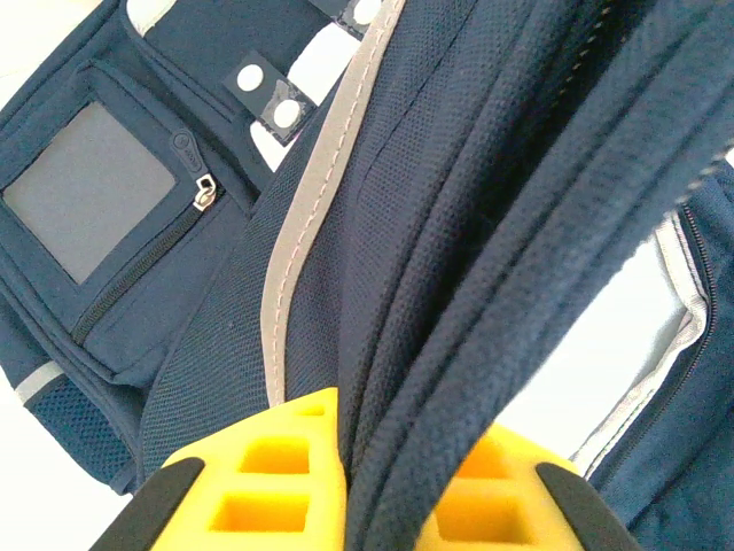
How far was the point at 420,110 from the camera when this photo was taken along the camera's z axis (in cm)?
8.5

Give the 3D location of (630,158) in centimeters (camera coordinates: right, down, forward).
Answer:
(2.5, -1.1, 4.1)

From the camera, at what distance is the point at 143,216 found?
0.244 meters

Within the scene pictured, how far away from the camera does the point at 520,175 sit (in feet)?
0.199

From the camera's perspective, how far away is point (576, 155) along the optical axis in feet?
0.148

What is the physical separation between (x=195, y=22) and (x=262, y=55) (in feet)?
0.150

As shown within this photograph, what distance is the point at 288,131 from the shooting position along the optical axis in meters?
0.249

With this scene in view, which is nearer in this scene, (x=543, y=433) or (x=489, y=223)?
(x=489, y=223)

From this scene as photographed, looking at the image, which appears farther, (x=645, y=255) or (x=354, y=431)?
(x=645, y=255)

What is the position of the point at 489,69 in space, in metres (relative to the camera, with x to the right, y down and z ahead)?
(0.017, -0.028, 0.060)

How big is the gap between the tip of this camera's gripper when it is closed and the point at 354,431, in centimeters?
3.1

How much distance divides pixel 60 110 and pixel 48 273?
97 millimetres

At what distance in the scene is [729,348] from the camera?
0.202 meters

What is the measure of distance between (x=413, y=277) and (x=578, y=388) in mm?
192

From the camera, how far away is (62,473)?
279mm

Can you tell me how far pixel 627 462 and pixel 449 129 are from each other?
0.714 feet

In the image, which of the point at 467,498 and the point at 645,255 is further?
the point at 645,255

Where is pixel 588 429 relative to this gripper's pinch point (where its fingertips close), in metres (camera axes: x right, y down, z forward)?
(0.108, 0.045, 0.119)

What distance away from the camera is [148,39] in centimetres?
26.0

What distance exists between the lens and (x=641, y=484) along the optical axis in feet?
0.697

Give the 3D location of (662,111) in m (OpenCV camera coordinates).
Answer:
(0.027, -0.015, 0.040)

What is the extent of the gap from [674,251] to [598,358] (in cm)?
6.0

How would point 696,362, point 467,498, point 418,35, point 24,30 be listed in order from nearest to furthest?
1. point 467,498
2. point 418,35
3. point 696,362
4. point 24,30

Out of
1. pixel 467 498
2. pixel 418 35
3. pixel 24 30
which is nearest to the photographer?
pixel 467 498

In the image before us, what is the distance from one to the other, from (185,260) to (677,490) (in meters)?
0.272

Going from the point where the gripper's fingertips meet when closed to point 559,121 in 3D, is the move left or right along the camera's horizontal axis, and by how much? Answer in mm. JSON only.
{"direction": "right", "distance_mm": 25}

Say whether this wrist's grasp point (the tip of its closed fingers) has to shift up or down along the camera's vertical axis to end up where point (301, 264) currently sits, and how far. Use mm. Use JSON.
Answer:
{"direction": "up", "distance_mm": 33}
